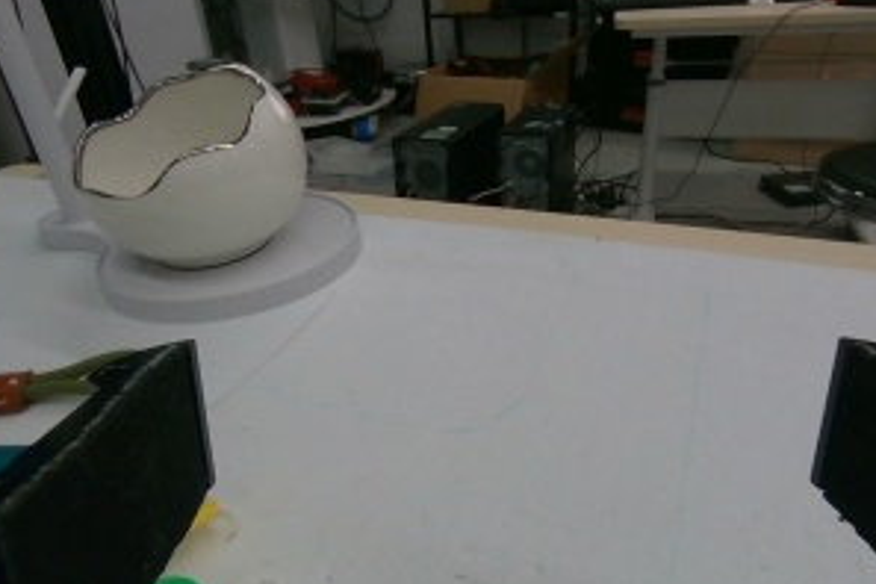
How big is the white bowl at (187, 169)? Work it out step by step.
Actual span ≈ 12.7 cm
Edge pixels: (94, 223), (297, 121)
Apparent span = sqrt((297 - 94)^2 + (223 - 121)^2) = 227 px
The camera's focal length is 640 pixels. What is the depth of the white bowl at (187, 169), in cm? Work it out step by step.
Distance = focal length * actual span / apparent span = 640 * 12.7 / 227 = 35.8 cm
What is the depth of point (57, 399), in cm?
30.8
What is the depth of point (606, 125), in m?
2.641
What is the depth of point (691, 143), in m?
2.178
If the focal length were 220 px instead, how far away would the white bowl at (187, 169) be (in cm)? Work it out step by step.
Distance = focal length * actual span / apparent span = 220 * 12.7 / 227 = 12.3 cm
